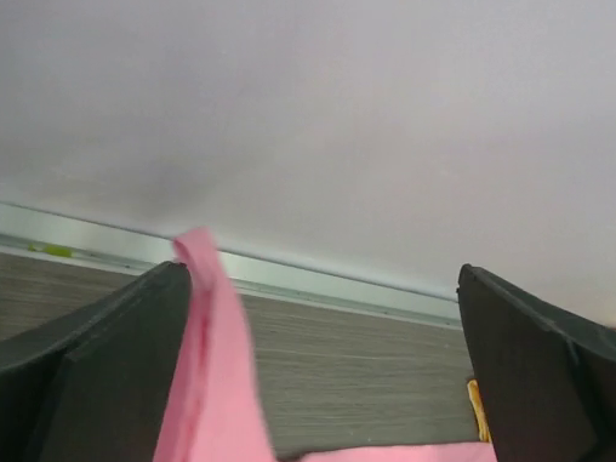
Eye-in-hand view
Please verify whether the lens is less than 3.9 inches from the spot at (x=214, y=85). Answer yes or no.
no
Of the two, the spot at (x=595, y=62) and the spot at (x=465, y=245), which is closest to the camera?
spot at (x=595, y=62)
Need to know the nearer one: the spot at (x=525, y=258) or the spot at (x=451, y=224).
spot at (x=451, y=224)
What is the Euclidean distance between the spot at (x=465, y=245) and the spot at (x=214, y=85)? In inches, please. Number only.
10.2
